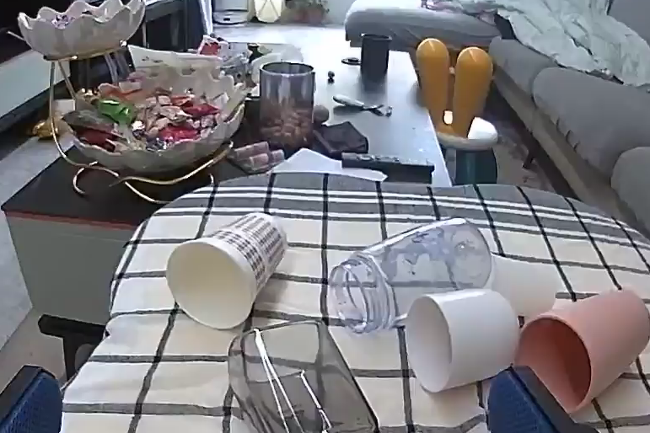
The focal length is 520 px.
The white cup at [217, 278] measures 6.5 cm across.
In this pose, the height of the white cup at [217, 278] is 6.9 cm.
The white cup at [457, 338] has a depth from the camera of 31.3 cm.
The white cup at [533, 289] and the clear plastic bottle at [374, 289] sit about 13.7 cm from each other.
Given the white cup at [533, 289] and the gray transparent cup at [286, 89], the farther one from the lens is the gray transparent cup.
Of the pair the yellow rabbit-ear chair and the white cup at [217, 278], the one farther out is the yellow rabbit-ear chair.
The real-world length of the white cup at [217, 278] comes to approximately 9.8 cm.
